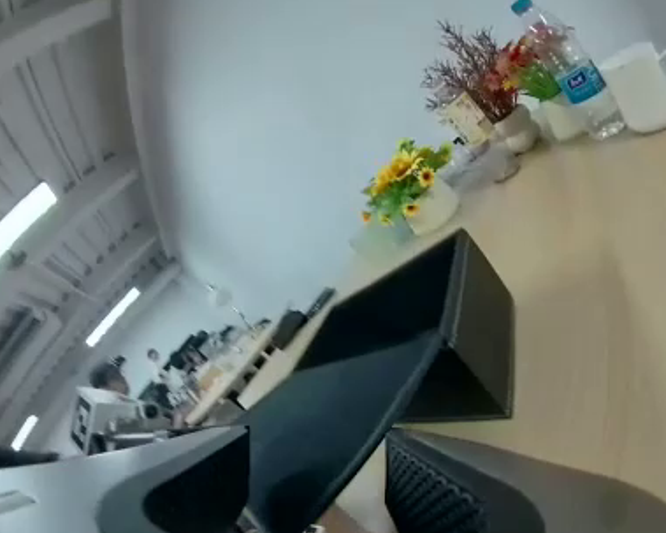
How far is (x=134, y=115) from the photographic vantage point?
1.58 metres

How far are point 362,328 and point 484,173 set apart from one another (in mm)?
459

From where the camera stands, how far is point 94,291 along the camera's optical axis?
2.97m

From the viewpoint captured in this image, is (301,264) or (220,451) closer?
(220,451)

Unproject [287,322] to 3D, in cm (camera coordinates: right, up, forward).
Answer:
(-14.7, -17.9, 82.8)

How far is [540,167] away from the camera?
383 mm

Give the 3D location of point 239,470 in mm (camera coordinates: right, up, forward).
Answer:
(-31, -67, 69)

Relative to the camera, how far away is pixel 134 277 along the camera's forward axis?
3946mm

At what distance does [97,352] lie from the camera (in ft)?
11.22

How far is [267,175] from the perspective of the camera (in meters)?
1.54

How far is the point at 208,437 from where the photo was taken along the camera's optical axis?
2.56 inches

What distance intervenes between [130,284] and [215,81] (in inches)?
162.75

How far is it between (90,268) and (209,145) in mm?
3027

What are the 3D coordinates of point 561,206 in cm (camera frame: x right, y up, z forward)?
(29.4, 8.6, 28.6)

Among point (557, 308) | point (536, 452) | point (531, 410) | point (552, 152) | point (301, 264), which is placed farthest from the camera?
point (301, 264)

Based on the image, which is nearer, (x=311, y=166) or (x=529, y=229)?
(x=529, y=229)

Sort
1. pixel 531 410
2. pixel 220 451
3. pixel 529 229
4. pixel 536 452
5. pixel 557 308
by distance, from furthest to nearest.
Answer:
1. pixel 529 229
2. pixel 557 308
3. pixel 531 410
4. pixel 536 452
5. pixel 220 451

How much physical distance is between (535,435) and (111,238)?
4296 millimetres

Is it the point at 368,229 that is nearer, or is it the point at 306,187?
the point at 368,229

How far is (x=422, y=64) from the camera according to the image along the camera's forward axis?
763 mm

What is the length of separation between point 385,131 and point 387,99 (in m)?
0.13

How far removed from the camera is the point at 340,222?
59.63 inches

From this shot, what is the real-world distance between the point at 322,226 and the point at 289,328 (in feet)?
3.02
